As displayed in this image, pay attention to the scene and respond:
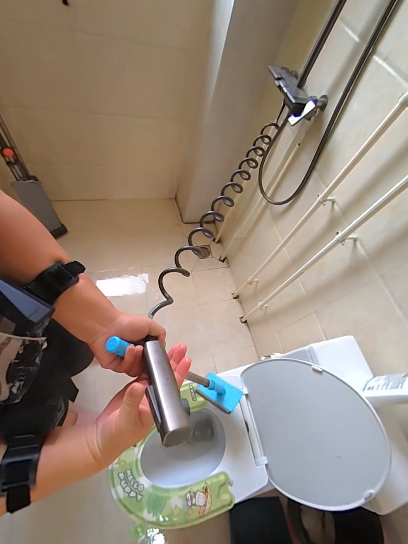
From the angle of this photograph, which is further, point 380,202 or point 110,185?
point 110,185

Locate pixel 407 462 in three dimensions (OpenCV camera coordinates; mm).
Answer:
(484, 453, 576)

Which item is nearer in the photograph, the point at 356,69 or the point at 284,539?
the point at 356,69

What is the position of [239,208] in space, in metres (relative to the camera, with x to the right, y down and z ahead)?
(0.195, -0.349, 1.335)

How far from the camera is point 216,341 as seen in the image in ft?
4.347

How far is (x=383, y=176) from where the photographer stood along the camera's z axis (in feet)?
1.963

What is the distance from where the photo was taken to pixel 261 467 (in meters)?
0.772

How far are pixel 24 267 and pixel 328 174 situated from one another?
0.841 meters

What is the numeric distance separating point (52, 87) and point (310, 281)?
1.479 meters

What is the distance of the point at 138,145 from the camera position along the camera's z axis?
1546 millimetres

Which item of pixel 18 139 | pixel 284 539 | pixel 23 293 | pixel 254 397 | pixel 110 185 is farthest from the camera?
pixel 110 185

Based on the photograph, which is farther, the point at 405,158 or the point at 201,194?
the point at 201,194

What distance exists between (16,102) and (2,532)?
5.754ft

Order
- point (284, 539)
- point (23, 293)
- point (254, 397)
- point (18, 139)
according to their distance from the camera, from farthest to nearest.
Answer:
1. point (18, 139)
2. point (284, 539)
3. point (254, 397)
4. point (23, 293)

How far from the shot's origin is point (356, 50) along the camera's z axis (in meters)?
0.535

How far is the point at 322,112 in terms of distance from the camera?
69.7 cm

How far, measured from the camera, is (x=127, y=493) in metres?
0.690

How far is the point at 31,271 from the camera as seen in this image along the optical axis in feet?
1.014

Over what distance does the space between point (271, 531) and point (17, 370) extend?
1314 millimetres

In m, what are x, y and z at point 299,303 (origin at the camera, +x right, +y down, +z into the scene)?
(0.392, 0.129, 0.991)

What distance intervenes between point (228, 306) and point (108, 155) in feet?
4.115

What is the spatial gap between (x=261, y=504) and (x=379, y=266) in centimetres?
118.8

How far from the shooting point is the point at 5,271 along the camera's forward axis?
303 millimetres
